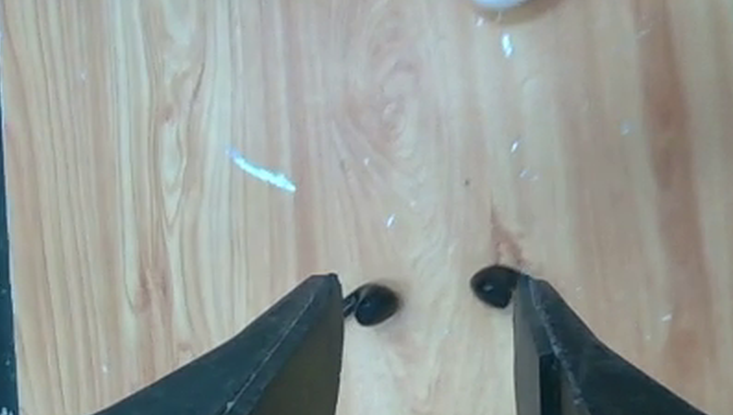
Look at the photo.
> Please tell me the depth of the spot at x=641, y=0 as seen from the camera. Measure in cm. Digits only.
28.2
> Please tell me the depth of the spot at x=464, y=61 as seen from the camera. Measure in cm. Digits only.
29.7
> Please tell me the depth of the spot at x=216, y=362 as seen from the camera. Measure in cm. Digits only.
10.4
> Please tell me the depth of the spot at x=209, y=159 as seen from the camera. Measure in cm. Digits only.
32.1
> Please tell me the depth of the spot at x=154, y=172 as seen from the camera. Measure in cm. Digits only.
32.7
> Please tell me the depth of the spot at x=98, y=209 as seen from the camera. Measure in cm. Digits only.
33.2
